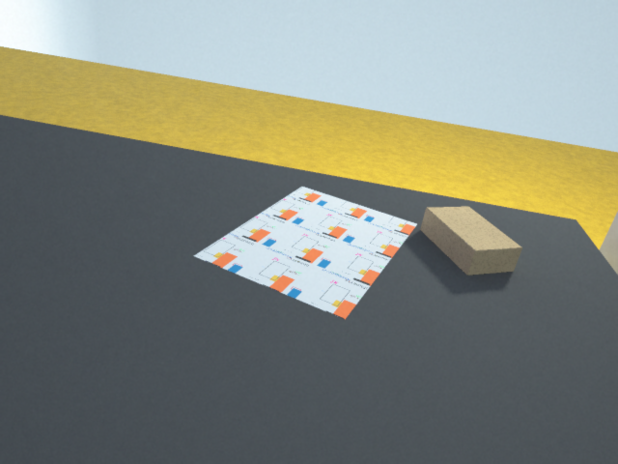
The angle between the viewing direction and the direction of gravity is 62°.
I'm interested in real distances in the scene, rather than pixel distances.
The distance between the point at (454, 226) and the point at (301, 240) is 0.220m.
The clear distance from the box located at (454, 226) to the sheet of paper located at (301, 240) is 0.009m.
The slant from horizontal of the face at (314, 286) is 0°.
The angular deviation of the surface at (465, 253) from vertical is 0°.
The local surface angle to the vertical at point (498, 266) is 0°.
